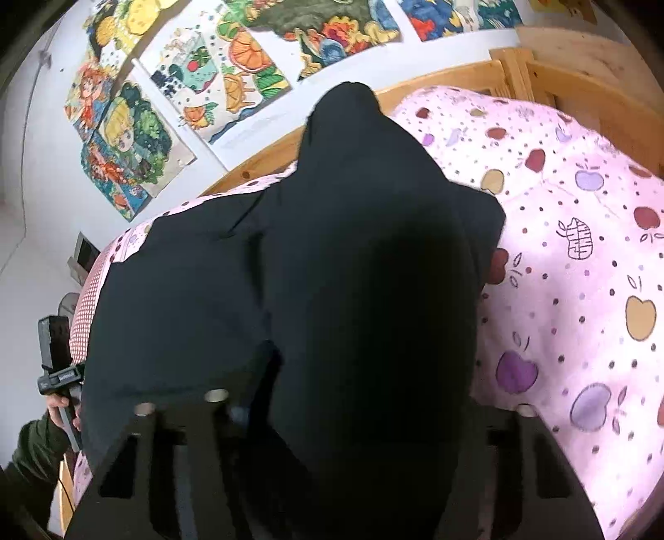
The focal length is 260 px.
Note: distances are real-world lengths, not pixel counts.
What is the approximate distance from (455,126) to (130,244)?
52.4 centimetres

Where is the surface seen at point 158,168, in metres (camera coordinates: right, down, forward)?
(-0.509, -0.327, 0.562)

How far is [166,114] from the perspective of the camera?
0.44 meters

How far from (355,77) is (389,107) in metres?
0.11

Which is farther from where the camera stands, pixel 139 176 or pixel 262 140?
pixel 139 176

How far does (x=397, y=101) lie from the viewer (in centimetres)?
36.1

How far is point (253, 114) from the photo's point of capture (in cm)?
45.9

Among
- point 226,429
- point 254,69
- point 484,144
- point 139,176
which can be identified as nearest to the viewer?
point 226,429

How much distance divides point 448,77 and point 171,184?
74.7cm

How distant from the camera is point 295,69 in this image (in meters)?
0.38

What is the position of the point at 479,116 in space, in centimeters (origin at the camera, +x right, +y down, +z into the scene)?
(10.9, -12.2, 13.9)

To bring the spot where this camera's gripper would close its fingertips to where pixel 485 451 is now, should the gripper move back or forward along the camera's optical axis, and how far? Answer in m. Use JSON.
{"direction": "back", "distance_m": 0.081}

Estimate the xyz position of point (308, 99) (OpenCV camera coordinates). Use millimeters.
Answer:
(-52, -372, 429)

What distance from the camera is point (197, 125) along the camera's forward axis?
472 mm

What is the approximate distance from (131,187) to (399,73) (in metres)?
0.84

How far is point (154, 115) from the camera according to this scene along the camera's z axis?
0.43m

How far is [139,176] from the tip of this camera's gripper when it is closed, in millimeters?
839

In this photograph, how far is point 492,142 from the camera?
119 mm

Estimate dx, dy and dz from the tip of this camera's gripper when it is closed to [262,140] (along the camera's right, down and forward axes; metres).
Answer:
(-0.164, -0.357, 0.379)

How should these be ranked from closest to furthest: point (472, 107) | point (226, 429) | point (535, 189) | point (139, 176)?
point (226, 429)
point (535, 189)
point (472, 107)
point (139, 176)

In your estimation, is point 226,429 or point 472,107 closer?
point 226,429

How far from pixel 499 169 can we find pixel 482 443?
0.418 ft

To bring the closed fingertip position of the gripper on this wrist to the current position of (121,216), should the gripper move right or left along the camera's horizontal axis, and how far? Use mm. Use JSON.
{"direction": "left", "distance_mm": 825}

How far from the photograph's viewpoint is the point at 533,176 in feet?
0.29

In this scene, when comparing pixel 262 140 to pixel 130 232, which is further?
pixel 262 140

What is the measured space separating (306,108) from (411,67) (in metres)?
0.23

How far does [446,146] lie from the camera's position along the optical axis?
143mm
